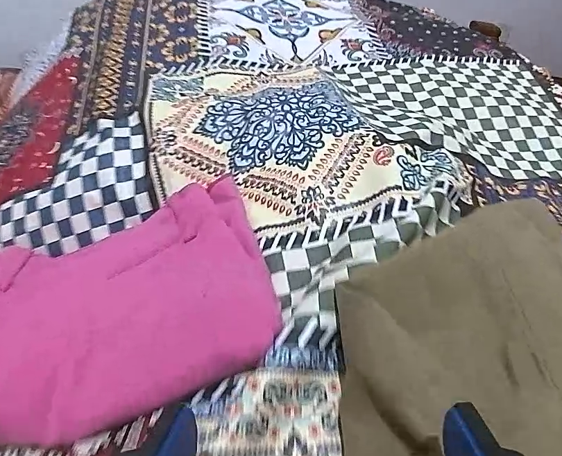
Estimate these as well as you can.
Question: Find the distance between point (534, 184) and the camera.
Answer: 32.8 centimeters

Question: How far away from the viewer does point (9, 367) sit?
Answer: 20.7 centimeters

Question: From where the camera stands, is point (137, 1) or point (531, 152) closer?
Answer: Point (531, 152)

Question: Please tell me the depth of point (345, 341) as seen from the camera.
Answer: 17.1 centimeters

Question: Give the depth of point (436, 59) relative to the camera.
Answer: 45.6 centimeters

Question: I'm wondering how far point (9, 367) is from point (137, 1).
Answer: 46.3 centimeters

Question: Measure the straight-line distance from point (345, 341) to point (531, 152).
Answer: 32.9 centimeters

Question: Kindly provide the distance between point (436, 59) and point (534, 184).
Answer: 20.9 centimeters

